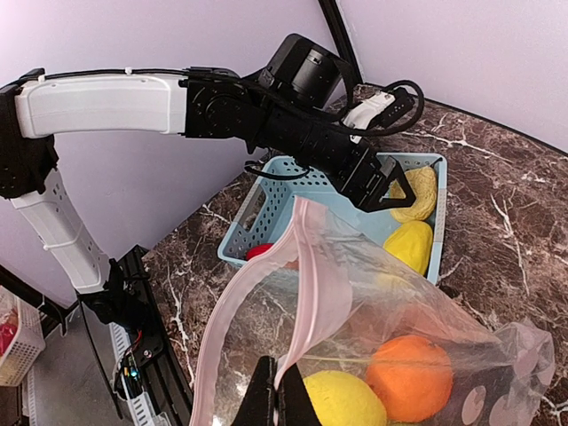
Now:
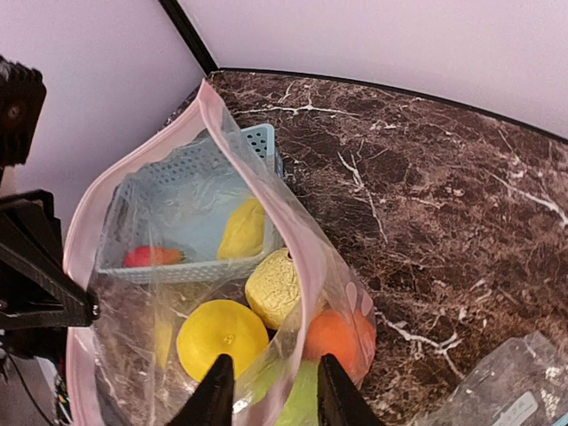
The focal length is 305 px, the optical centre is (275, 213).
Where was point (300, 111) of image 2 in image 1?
[454, 144]
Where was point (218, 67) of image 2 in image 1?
[364, 81]
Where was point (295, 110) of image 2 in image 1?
[450, 142]
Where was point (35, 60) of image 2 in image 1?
[189, 26]
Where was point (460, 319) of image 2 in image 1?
out of view
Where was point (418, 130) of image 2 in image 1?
[564, 189]
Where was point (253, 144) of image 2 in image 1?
[416, 166]
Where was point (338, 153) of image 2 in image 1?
[491, 195]
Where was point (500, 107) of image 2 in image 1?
out of view
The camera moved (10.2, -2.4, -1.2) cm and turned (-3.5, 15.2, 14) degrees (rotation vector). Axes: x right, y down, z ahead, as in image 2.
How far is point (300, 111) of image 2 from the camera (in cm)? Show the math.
Same point in image 1: (454, 144)
Lens distortion: too large to triangulate
Depth ≈ 54.4 cm
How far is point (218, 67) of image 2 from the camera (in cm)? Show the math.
Same point in image 1: (364, 81)
Lens distortion: too large to triangulate
Depth ≈ 78.3 cm
